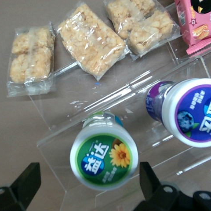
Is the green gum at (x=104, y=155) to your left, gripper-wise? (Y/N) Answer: N
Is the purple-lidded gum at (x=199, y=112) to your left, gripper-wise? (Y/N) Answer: N
